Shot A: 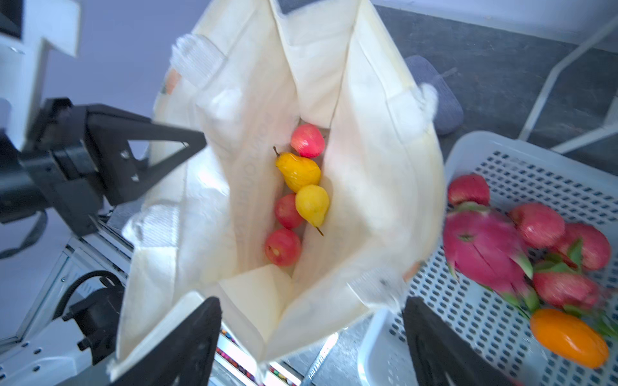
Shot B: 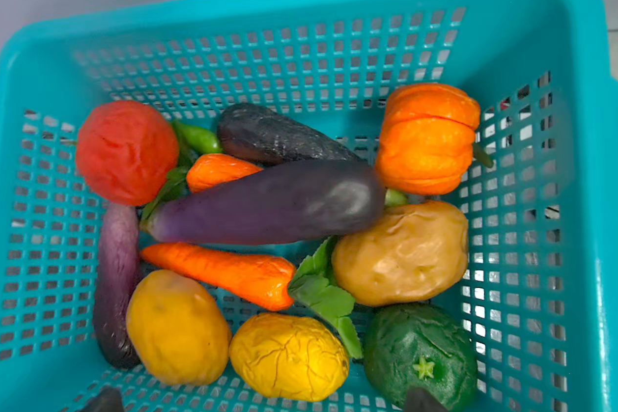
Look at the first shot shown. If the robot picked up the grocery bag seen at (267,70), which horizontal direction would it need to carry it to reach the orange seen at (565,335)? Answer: Right
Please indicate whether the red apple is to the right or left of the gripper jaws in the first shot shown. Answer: Left
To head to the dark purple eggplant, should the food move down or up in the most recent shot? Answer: Up
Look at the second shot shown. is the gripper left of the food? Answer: Yes
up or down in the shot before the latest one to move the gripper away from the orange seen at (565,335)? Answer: Up
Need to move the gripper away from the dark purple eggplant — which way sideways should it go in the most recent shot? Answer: Left
